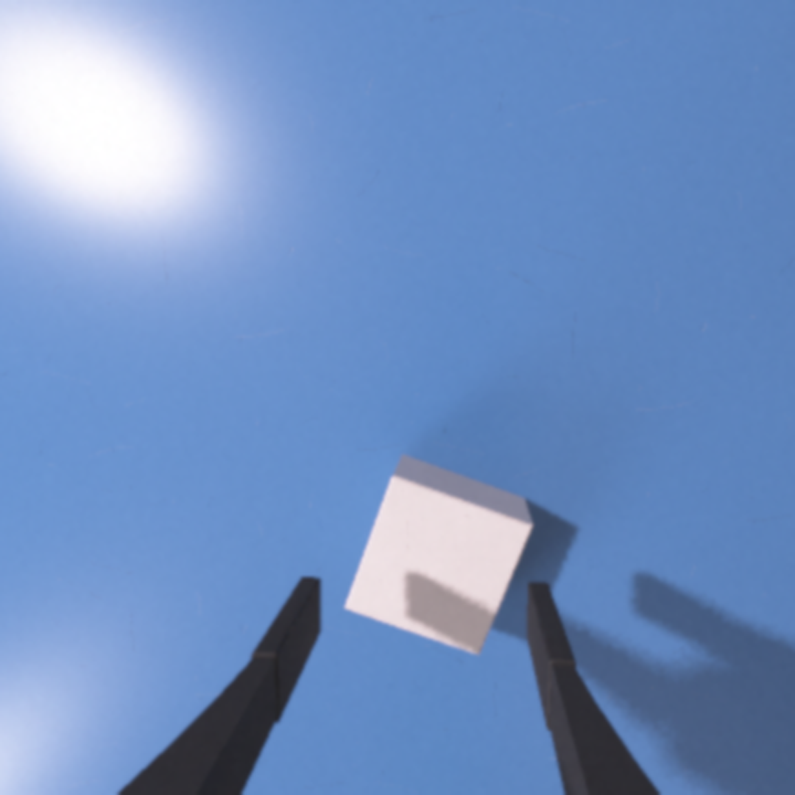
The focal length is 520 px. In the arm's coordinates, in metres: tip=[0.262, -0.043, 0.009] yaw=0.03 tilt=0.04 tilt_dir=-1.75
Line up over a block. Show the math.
Block: at (440, 555)
Where the gripper would land: (431, 554)
Gap right in the image ~ 0.004 m
Gap up in the image ~ 0.000 m
Image right, in the arm's axes = (cos(yaw), sin(yaw)) = (cos(0.03), sin(0.03)) = (1.000, 0.030)
Image up, in the arm's axes = (-sin(yaw), cos(yaw)) = (-0.030, 1.000)
Move = gap right * image right + gap up * image up = 0.004 * (1.000, 0.030) + 0.000 * (-0.030, 1.000) = (0.004, 0.000) m
Goal = tip + move = (0.262, -0.043) + (0.004, 0.000) = (0.266, -0.043) m
Distance to move = sqrt(0.004**2 + 0.000**2) = 0.004 m
Lined up before moving (within 0.02 m)? 0.004 < 0.02, so yes
